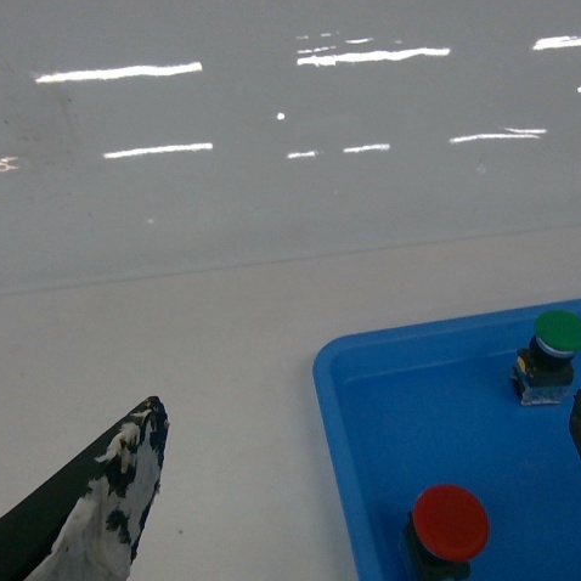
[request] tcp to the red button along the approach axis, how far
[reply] 85mm forward.
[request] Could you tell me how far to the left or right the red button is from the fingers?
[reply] Roughly 52mm to the right for the red button.
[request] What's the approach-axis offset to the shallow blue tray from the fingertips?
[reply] Around 217mm to go.
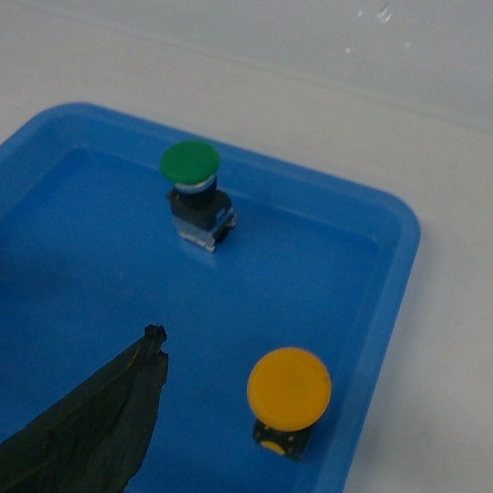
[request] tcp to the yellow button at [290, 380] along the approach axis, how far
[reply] 85mm forward.
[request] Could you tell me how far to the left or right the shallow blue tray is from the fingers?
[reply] Roughly 211mm to the left for the shallow blue tray.
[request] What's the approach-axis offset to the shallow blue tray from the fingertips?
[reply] Around 262mm to go.
